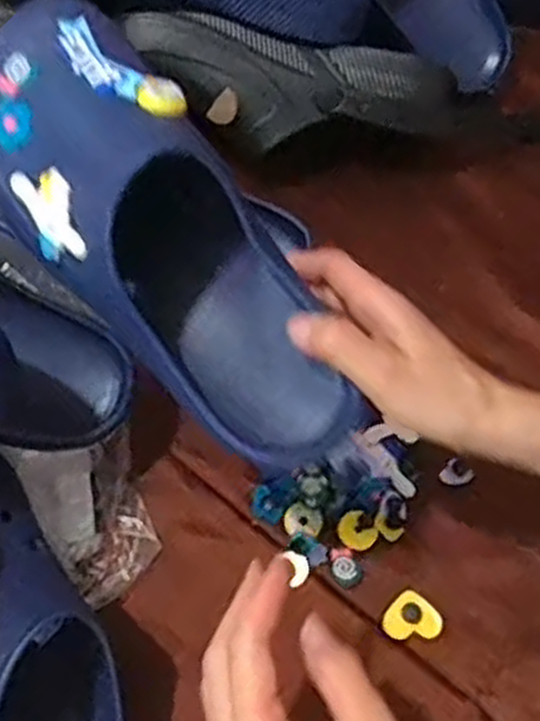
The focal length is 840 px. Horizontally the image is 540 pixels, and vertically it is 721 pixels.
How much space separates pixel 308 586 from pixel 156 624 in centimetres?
9.6

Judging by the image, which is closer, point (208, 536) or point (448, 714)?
point (448, 714)

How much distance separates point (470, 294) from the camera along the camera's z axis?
0.639 meters

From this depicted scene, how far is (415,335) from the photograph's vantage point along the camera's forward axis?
0.409 metres

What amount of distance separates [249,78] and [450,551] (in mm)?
372

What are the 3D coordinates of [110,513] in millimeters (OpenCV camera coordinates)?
(-104, 98, 556)

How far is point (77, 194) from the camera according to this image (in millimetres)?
406

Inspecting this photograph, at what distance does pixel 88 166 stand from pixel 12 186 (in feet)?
0.155

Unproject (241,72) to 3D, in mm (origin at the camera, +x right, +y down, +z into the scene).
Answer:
(-22, -222, 630)

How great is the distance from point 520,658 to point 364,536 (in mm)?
114

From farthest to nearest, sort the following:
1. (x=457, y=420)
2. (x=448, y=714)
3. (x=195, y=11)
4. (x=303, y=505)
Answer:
(x=195, y=11) > (x=303, y=505) > (x=448, y=714) > (x=457, y=420)

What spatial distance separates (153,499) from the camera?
57.2 centimetres

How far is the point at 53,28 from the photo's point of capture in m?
0.430

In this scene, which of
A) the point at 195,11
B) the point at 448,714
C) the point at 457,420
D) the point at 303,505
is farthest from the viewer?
the point at 195,11

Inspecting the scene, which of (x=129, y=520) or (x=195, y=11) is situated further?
(x=195, y=11)

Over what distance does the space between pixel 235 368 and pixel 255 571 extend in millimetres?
103

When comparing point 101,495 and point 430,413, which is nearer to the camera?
point 430,413

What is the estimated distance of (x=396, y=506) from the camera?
21.42 inches

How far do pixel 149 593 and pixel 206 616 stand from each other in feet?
0.130

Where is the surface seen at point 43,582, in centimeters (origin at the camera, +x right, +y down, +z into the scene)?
(-11.8, 11.5, 45.0)

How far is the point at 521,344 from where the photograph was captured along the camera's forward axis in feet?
2.016

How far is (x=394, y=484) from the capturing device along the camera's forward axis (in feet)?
1.829

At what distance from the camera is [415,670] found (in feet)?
1.667
